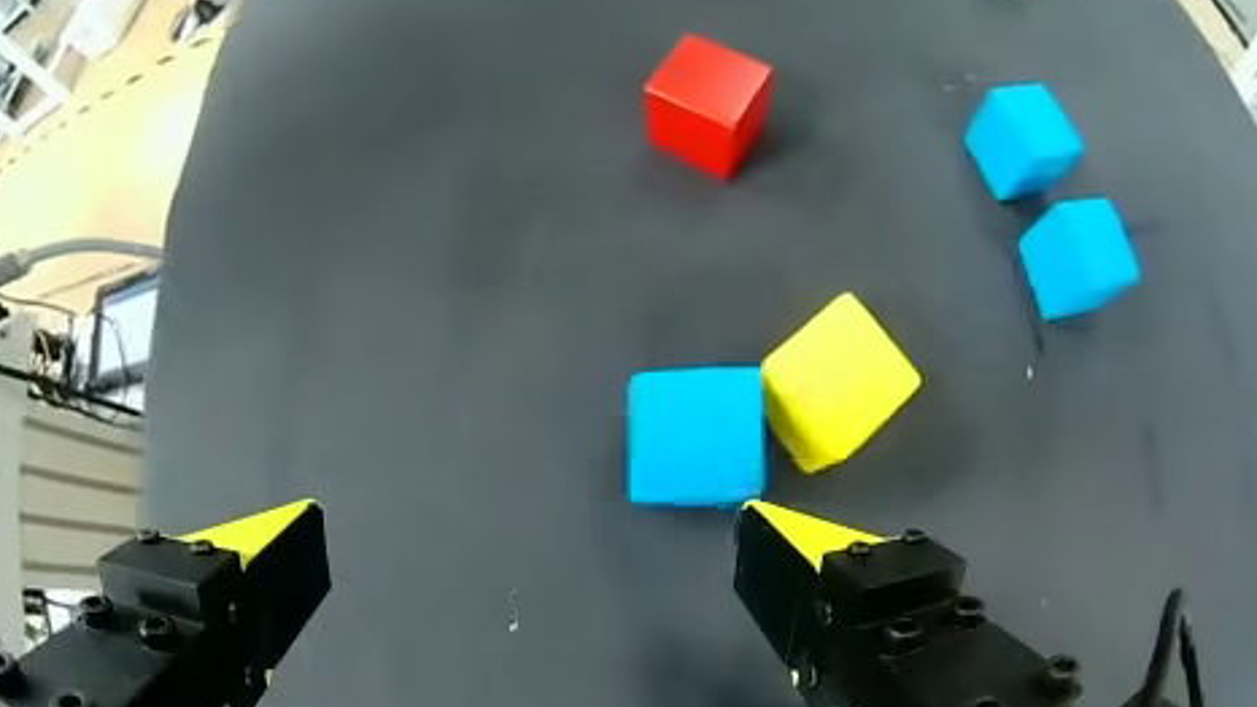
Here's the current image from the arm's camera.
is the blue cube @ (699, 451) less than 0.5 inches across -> No
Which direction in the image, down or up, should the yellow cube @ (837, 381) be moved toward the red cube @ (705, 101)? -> Up
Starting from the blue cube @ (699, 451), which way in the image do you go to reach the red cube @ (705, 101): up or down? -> Up
